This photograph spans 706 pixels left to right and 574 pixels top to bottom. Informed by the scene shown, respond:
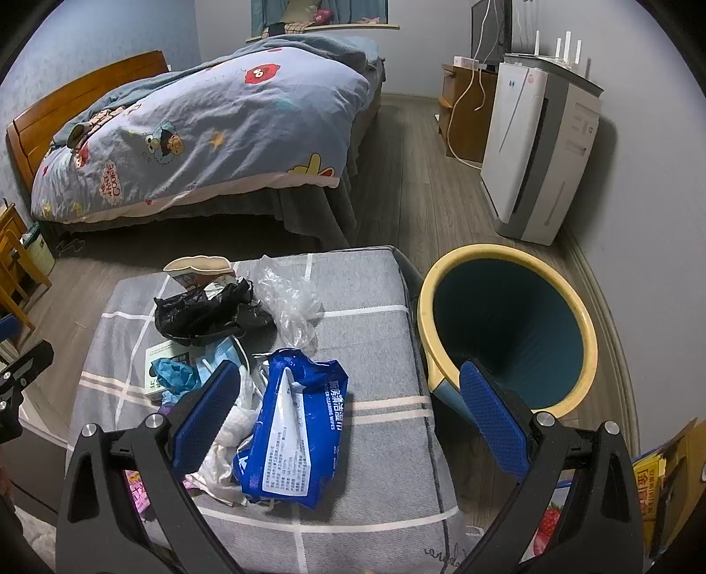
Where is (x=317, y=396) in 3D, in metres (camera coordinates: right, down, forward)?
(-0.029, 0.097, 0.232)

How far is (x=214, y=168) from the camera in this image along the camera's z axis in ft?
1.58

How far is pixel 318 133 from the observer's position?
0.40 metres

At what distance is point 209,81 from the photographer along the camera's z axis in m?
0.43

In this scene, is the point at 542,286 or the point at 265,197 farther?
the point at 265,197

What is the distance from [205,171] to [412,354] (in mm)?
547

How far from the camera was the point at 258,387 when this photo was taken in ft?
0.90

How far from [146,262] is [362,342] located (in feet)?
2.86

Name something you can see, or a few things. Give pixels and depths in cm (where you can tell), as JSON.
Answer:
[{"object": "yellow-rimmed teal bin", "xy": [508, 336], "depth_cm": 43.6}, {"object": "white air purifier", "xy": [538, 150], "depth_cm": 54.5}, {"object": "clear crinkled bag", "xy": [291, 300]}, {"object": "low counter", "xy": [371, 336], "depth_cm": 31.0}, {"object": "blue wipes pack", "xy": [296, 424], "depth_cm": 19.9}]

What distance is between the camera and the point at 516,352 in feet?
1.41

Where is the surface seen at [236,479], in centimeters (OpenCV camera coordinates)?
(-9.9, 16.7, 18.0)

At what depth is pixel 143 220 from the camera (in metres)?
0.70

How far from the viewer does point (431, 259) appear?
72.5 centimetres

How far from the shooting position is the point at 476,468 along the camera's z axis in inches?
14.85

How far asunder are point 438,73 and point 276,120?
276.3 cm

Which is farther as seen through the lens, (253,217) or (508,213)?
(253,217)

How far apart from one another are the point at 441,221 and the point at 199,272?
0.76 metres

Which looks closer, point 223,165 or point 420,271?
point 223,165
